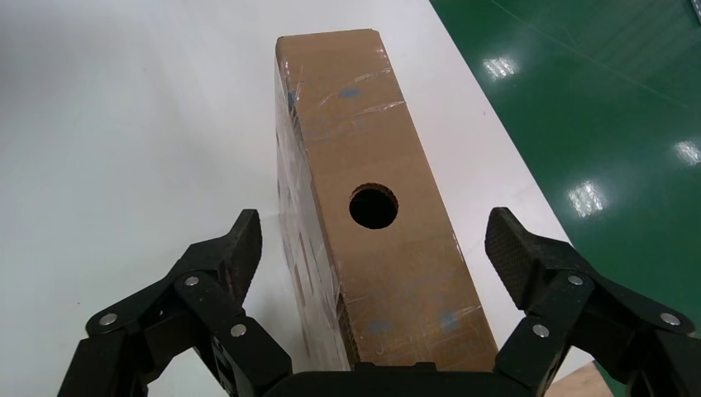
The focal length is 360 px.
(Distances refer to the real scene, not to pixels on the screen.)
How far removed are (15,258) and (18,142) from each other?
4.71 inches

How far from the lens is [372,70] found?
168 millimetres

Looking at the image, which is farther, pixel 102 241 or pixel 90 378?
pixel 102 241

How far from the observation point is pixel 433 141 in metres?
0.419

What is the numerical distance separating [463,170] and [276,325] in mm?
259

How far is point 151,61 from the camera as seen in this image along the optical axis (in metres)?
0.406

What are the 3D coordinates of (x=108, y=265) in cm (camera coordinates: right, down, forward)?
(-22.4, 5.8, 32.8)

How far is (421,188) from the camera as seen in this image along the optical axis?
148mm

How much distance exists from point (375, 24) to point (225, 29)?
18.8cm

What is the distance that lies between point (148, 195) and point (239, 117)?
0.124 meters

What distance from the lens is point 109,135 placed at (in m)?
0.372

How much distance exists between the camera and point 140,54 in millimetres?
407

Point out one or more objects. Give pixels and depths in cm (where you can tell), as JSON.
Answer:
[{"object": "counter", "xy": [125, 124], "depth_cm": 37.8}, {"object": "box", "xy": [375, 208]}]

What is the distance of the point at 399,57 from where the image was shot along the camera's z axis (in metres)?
0.453

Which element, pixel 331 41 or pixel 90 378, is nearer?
pixel 90 378

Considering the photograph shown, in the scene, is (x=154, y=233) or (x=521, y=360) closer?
(x=521, y=360)

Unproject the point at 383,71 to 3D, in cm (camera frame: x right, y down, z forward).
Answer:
(1.5, -6.1, 16.8)

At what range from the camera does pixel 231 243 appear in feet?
0.393
